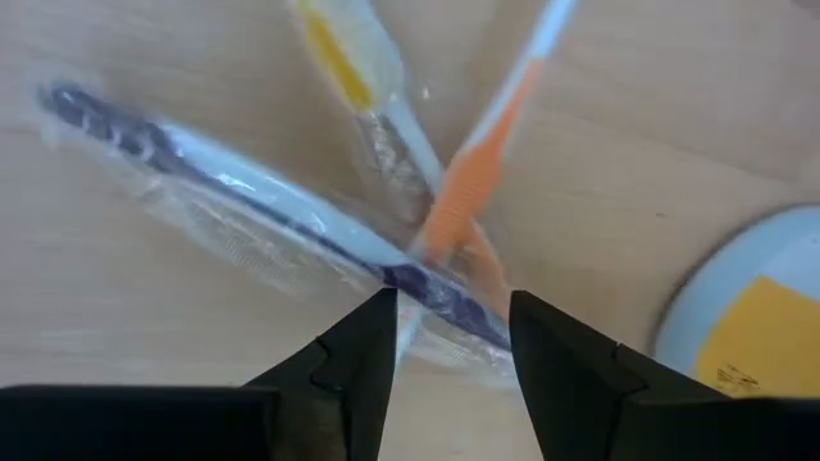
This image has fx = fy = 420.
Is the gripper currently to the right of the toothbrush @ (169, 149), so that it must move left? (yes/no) Yes
